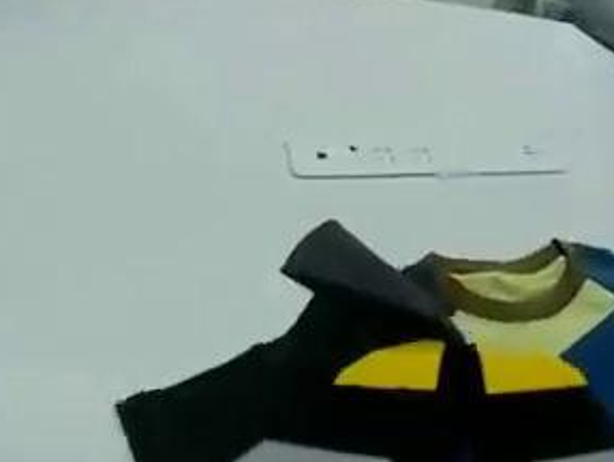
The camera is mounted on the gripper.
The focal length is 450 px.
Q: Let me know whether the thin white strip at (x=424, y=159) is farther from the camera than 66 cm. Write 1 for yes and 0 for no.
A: 0
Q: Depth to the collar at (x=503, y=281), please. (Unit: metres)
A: ~0.311 m.
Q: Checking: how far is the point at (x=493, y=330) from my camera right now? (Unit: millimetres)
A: ~282 mm.
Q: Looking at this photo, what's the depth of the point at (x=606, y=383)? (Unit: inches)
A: ~9.6 in.
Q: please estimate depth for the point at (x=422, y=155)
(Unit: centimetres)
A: ~43.5 cm.
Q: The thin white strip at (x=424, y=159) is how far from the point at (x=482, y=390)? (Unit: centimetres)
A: ~36.8 cm.
